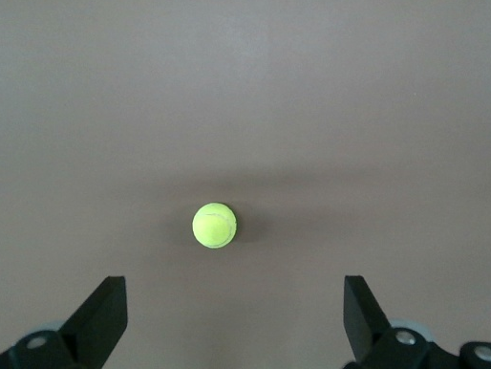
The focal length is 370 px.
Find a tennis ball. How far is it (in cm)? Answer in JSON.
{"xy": [214, 224], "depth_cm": 54.5}
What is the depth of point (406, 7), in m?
0.552
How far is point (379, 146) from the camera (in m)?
0.585
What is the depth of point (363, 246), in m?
0.606
